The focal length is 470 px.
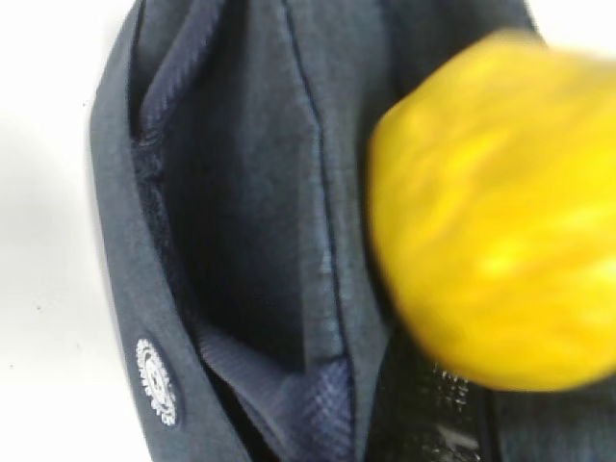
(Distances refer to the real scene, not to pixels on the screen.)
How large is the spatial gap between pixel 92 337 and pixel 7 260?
6.3cm

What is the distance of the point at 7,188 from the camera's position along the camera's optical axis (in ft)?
0.89

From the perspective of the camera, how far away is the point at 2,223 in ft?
0.88

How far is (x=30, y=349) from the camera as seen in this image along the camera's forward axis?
261mm

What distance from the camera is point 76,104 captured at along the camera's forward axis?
288 mm

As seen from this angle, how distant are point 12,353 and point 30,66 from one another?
16.6cm

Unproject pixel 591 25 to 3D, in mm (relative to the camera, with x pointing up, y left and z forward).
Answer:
(177, -264, 445)

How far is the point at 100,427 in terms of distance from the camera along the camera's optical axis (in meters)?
0.27

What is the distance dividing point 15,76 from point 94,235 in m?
0.10

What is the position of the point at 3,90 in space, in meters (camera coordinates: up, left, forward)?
(0.073, 0.178, 0.279)

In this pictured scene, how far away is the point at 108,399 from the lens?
269 millimetres

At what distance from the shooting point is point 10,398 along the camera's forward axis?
253 millimetres

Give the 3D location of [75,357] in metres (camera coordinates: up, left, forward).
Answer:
(-0.079, 0.130, 0.266)

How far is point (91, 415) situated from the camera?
264mm

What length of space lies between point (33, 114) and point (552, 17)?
1.400ft

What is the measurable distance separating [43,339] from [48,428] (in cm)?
4.7

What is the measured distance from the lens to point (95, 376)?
268mm

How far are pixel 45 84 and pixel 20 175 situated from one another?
5.8 centimetres
